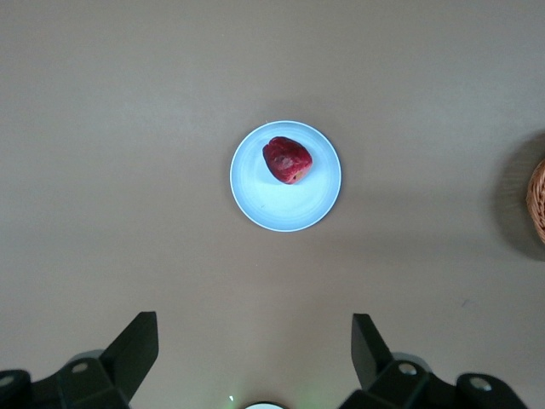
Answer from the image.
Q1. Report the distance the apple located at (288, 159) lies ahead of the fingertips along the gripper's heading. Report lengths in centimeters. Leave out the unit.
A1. 38.9

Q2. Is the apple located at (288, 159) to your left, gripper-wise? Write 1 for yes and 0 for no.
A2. 0

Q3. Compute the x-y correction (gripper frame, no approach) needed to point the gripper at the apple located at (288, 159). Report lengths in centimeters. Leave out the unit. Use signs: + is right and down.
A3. [3.1, -10.8]

